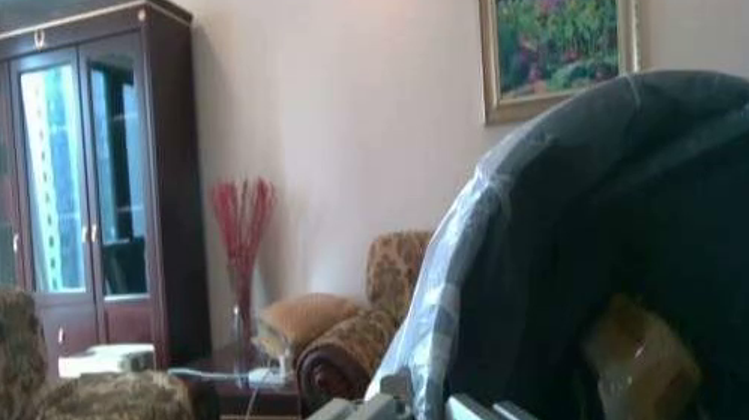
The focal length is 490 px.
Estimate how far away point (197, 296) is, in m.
3.00
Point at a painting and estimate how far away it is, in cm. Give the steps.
Location: (559, 9)
Opposite edges: (482, 33), (637, 26)
Span in the image = √((637 - 482)² + (33 - 26)²) = 155 px
Physical span ≈ 77.3 cm
Depth = focal length · physical span / span in the image = 490 · 77.3 / 155 = 244.4 cm
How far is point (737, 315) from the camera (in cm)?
25.8
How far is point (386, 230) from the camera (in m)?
2.81
